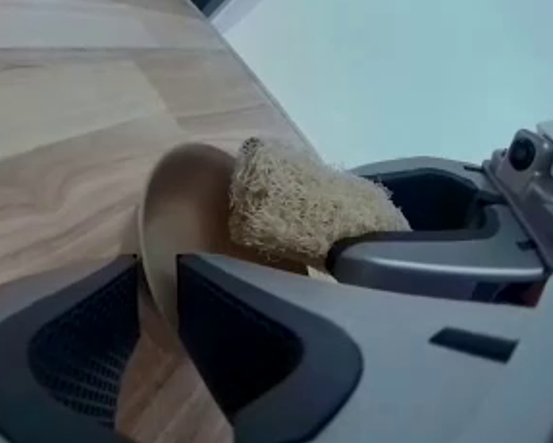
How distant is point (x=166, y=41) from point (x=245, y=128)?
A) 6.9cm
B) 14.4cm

B

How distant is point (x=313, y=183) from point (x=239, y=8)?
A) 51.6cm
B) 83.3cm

B

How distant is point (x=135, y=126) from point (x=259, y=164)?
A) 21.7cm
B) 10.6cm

B

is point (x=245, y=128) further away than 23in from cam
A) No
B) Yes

A

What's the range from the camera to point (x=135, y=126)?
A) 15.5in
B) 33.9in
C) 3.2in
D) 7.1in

D

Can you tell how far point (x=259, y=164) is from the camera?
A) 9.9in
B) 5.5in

B

